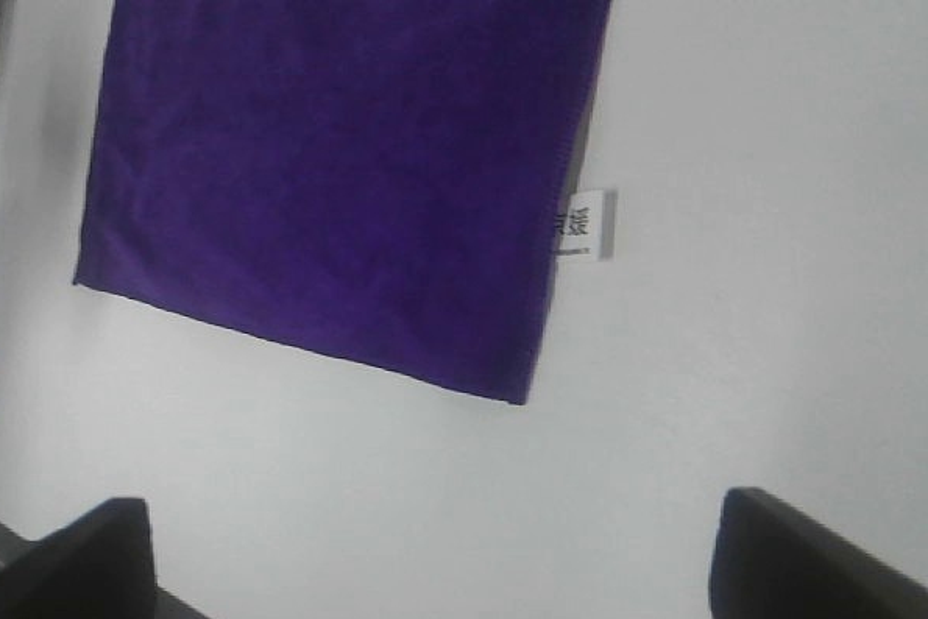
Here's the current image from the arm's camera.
In the image, to point at the towel at column 336, row 173, up or down for the end effector?
up
left/right distance from the fingertips to the towel at column 336, row 173
left by 35 millimeters
What forward advance puts the fingertips level with the towel at column 336, row 173?
237 millimeters
